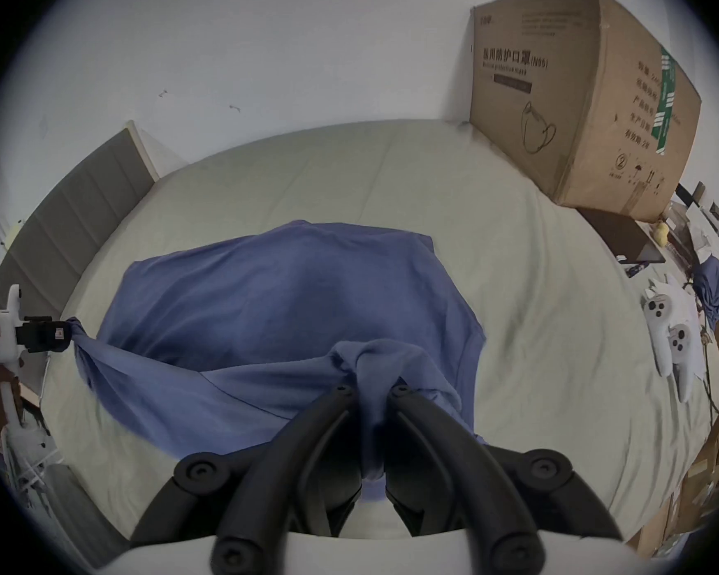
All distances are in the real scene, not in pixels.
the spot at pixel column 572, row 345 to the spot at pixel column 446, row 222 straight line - 247 millimeters
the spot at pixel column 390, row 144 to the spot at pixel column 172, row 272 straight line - 578 millimeters
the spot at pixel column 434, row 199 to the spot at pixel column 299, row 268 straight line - 256 millimeters
